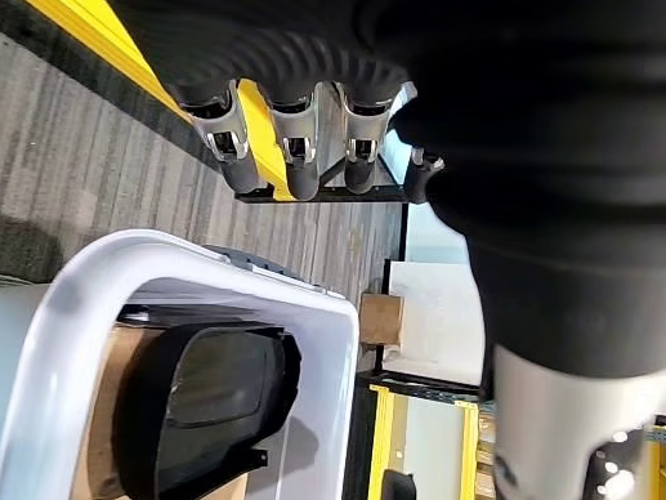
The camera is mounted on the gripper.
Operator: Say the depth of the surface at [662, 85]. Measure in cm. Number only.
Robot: 4.5
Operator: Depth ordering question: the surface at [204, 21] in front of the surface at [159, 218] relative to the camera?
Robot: Yes.
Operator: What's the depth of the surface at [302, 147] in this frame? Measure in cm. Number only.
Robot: 16.5
